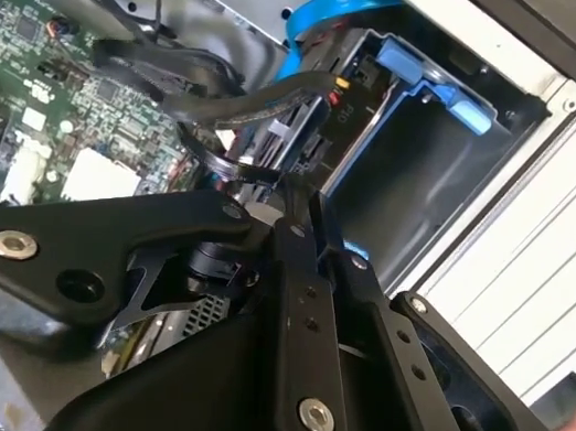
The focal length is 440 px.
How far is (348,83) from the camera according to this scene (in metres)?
0.156

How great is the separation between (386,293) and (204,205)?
0.339ft

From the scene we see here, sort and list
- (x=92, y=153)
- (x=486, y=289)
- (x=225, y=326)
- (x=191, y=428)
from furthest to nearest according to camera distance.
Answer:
(x=486, y=289) > (x=92, y=153) > (x=225, y=326) > (x=191, y=428)

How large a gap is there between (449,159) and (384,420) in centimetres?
15.2

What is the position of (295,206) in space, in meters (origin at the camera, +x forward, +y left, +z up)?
(0.139, -0.002, 0.003)

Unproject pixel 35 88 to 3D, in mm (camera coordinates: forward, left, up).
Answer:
(292, 170, 85)

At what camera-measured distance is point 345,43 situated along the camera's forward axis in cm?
16.0

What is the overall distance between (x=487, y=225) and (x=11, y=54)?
36.4 cm

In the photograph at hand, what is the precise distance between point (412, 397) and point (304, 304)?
1.06 inches

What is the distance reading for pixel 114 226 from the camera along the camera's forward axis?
3.47 inches

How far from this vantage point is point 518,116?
15.9 centimetres

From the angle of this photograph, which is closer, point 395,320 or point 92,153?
point 395,320

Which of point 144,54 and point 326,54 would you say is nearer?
point 326,54

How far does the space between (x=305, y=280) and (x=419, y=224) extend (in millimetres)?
111

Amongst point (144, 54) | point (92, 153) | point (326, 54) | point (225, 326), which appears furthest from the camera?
point (92, 153)

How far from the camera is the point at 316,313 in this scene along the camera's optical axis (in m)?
0.090

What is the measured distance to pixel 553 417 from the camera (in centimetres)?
65.0

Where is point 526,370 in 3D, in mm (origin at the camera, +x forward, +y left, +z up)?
(409, -226, -147)

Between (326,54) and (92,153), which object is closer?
(326,54)

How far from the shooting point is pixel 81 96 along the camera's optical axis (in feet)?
0.964

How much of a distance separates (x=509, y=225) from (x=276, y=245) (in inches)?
11.60

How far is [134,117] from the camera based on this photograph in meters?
0.298

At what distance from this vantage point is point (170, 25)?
11.11 inches
